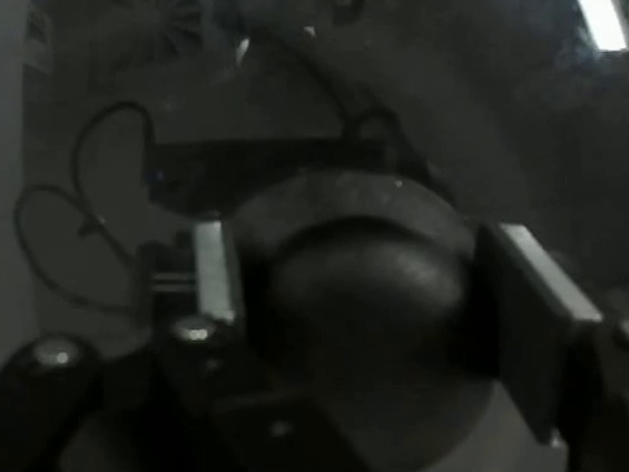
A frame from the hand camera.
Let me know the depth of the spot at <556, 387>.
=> 14.3 centimetres
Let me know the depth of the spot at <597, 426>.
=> 12.2 centimetres
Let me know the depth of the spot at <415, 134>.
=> 20.8 centimetres
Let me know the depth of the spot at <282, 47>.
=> 20.1 centimetres
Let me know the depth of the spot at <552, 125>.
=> 21.2 centimetres
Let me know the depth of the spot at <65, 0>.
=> 19.3 centimetres
